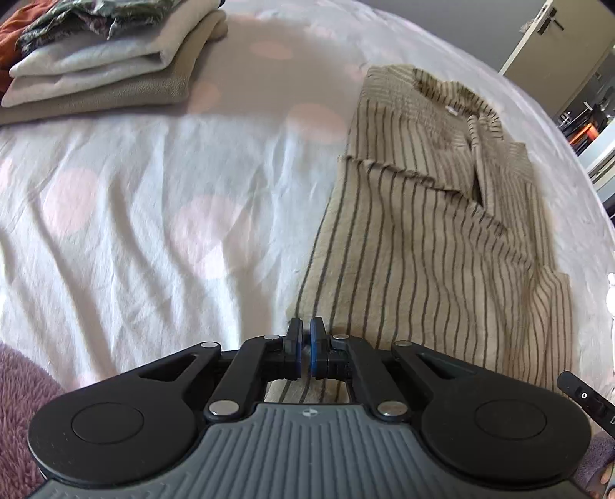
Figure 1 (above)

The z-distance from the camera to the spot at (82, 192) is twenty centimetres.
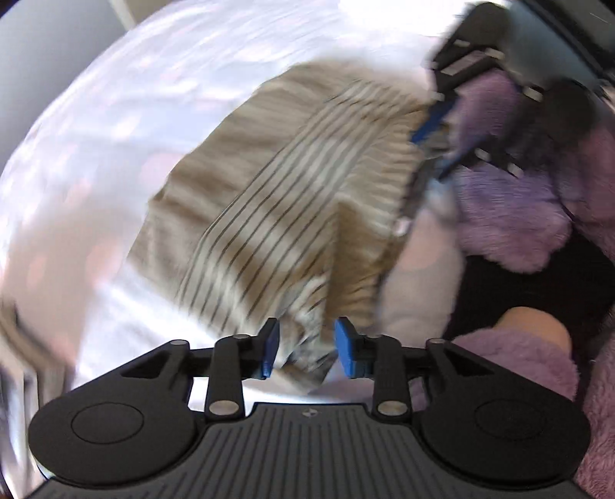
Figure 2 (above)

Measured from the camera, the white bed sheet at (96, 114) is forty-four centimetres away.
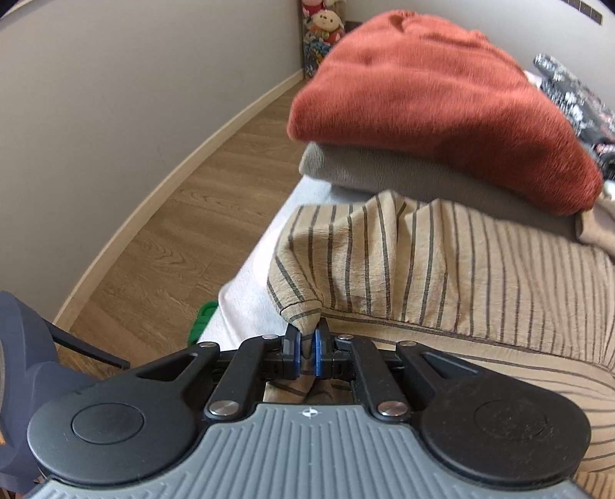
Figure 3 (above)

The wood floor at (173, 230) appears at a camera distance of ninety-one centimetres.
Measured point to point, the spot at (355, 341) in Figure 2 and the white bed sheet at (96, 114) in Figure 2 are sixty-eight centimetres apart.
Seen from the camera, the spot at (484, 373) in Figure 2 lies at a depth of seven centimetres.
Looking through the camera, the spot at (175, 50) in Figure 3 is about seventy-two centimetres away.
